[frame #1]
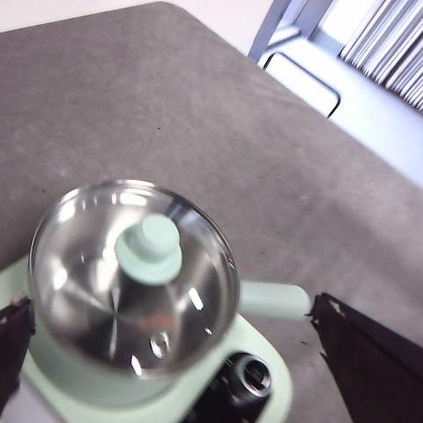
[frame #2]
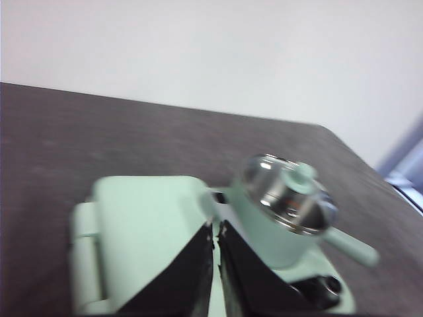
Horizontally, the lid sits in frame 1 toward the left.
